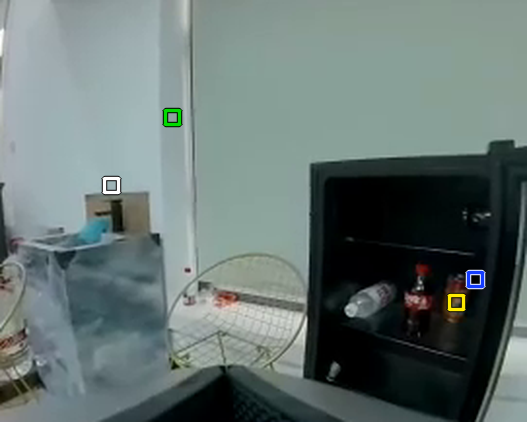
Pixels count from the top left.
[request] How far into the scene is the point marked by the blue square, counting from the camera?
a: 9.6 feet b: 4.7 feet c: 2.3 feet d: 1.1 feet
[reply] c: 2.3 feet
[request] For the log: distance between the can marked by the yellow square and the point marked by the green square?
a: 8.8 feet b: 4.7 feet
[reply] b: 4.7 feet
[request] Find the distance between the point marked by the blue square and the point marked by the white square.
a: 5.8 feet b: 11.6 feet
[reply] a: 5.8 feet
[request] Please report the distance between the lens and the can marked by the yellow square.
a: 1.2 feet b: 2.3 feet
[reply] b: 2.3 feet
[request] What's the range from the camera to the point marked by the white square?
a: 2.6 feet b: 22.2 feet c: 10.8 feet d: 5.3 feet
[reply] d: 5.3 feet
